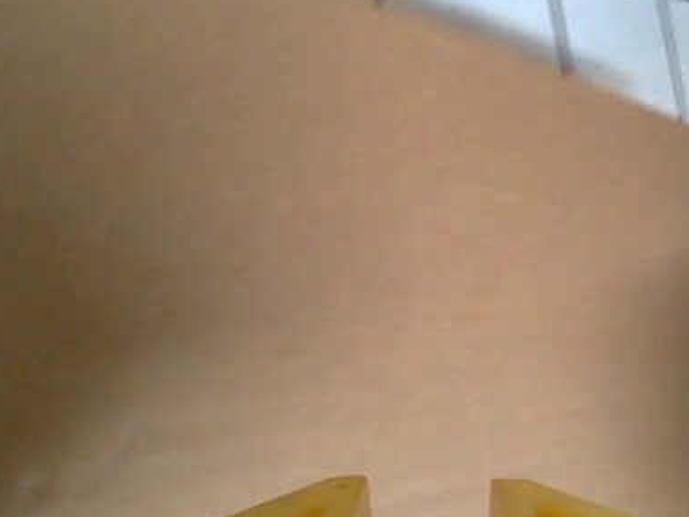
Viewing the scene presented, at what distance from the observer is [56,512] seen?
6.13 inches

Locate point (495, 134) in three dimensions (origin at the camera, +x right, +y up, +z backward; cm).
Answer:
(5.5, 4.6, -25.7)

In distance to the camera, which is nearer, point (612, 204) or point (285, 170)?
point (285, 170)

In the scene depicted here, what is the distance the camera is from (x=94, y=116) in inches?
6.71

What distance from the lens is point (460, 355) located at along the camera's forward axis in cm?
23.3

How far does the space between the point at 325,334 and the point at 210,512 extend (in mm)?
55

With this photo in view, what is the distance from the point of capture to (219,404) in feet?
0.592

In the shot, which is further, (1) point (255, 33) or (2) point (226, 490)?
(1) point (255, 33)

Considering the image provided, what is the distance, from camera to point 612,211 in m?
0.299

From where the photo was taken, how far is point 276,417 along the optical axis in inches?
7.47

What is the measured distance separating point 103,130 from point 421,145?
0.102 m

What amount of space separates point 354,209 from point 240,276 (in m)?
0.043

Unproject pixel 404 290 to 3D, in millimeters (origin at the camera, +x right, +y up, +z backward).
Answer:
(19, -10, -222)

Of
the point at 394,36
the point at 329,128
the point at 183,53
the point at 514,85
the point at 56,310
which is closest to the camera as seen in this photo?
the point at 56,310

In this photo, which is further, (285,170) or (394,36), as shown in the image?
(394,36)

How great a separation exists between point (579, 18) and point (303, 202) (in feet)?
0.575

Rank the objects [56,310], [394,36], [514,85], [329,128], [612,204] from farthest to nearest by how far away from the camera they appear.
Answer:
[612,204] > [514,85] > [394,36] > [329,128] > [56,310]

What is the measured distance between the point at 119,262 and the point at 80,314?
0.58 inches

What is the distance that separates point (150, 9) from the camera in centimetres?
18.2

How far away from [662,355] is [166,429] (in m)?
0.229

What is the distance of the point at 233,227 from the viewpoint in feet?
0.618

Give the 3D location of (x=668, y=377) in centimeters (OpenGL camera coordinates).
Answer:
(14.6, -5.4, -30.9)

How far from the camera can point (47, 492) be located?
155 millimetres
